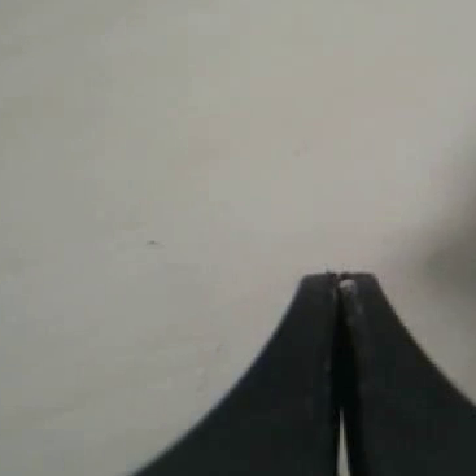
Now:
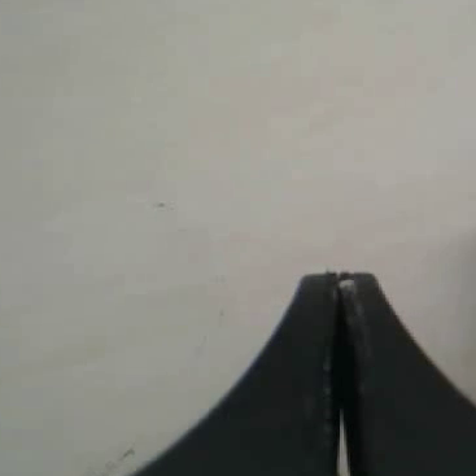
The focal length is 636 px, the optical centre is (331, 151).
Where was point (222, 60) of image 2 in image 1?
[200, 91]
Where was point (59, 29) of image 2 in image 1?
[37, 75]
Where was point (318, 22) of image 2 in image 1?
[294, 43]
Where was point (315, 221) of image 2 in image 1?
[305, 246]
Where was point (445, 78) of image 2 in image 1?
[428, 87]
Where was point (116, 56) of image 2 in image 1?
[95, 97]
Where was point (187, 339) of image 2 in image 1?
[183, 378]
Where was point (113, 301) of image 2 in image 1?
[107, 345]
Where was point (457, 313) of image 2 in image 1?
[458, 330]
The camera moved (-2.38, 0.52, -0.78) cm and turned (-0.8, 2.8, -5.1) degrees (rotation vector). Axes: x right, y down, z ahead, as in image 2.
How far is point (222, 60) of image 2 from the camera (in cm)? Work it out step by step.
Same point in image 1: (200, 91)
Lens distortion: small
Corrected for the turn = (200, 91) rotated by (0.8, -2.8, 5.1) degrees = (173, 68)
Parallax in x = 173 - 222 = -49 px
Pixels from centre = 173 - 331 = -158 px
Depth = (focal length · move right - pixels from centre · move ahead) / parallax = (636 · (-2.38) - (-158) · (-0.78)) / (-49) = (-1513.68 - 123.24) / (-49) = -1636.92 / (-49) = 33.4 cm
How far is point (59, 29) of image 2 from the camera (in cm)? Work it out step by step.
Same point in image 1: (37, 75)
Lens distortion: small
Corrected for the turn = (37, 75) rotated by (0.8, -2.8, 5.1) degrees = (6, 36)
Parallax in x = 6 - 59 = -53 px
Pixels from centre = 6 - 331 = -325 px
Depth = (focal length · move right - pixels from centre · move ahead) / parallax = (636 · (-2.38) - (-325) · (-0.78)) / (-53) = (-1513.68 - 253.5) / (-53) = -1767.18 / (-53) = 33.3 cm
